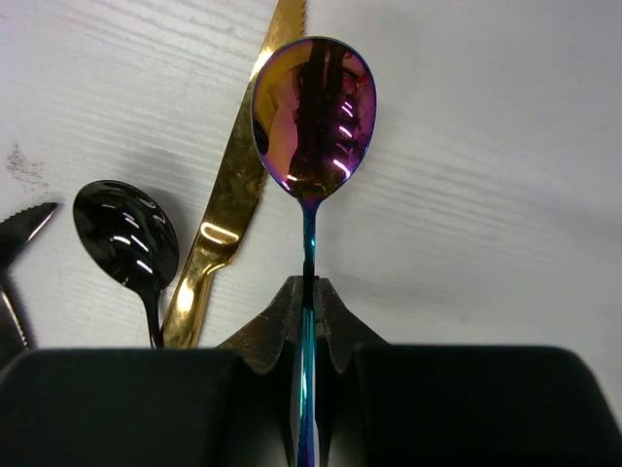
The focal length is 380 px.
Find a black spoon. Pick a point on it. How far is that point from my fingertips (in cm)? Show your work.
Where the fingertips would meet: at (307, 285), depth: about 14.9 cm
Black spoon: at (126, 233), depth: about 14.2 cm
Ahead = object depth - fingertip depth = 14.2 - 14.9 = -0.7 cm
Right of the fingertips: about -6.8 cm
Down from the fingertips: about -2.0 cm
Straight-line distance = sqrt(ahead^2 + right^2 + down^2) = sqrt((-0.7)^2 + (-6.8)^2 + (-2.0)^2) = 7.1 cm
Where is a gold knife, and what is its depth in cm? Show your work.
Position in the image: (236, 194)
Edges: (219, 168), (262, 183)
Size in pixels = sqrt((262 - 219)^2 + (183 - 168)^2) = 46 px
True size: about 1.8 cm
Distance from the camera = focal length * true size / size in pixels = 380 * 1.8 / 46 = 14.9 cm
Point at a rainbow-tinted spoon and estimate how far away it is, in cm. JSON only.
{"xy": [314, 97], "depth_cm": 12.1}
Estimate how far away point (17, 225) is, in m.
0.161
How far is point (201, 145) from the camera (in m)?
0.153
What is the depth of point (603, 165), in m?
0.153
